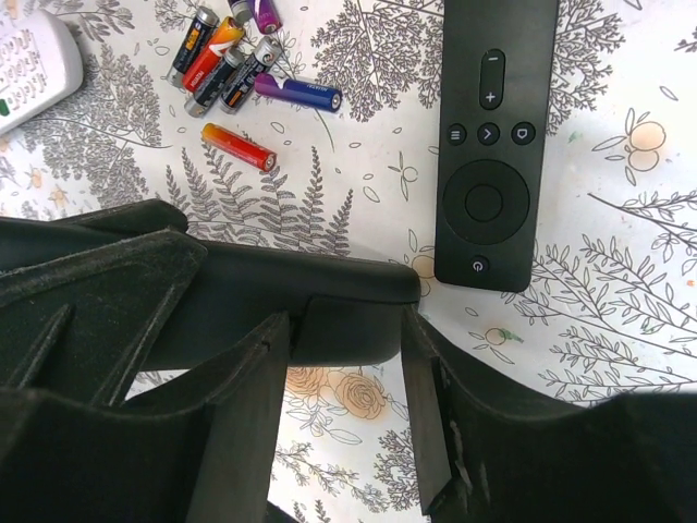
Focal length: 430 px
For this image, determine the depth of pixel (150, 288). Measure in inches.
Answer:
4.7
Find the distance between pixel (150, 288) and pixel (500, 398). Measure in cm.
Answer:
9.4
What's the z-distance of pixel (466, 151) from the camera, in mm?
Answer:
161
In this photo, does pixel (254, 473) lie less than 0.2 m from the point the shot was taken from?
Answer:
yes
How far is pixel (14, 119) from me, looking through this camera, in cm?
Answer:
28.1
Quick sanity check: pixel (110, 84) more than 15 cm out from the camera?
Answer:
yes
